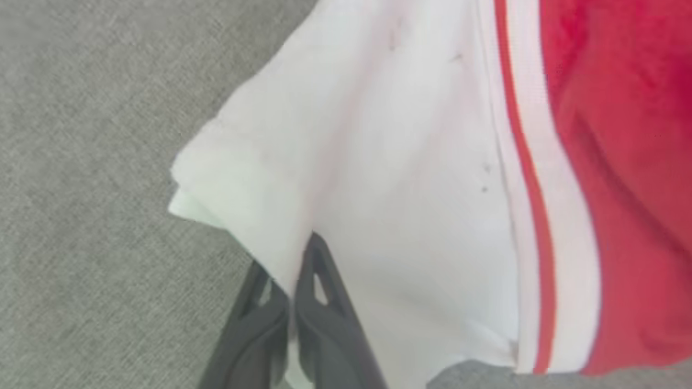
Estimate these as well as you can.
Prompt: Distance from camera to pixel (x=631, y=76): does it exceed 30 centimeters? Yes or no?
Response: no

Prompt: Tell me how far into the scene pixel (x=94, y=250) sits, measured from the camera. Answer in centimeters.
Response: 15.0 centimeters

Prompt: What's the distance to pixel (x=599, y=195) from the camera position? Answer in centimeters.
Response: 14.2 centimeters

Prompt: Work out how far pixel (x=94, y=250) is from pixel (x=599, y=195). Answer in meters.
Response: 0.167 meters

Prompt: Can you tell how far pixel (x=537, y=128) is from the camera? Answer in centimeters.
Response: 14.4 centimeters

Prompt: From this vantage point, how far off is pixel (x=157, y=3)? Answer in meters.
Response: 0.159 meters

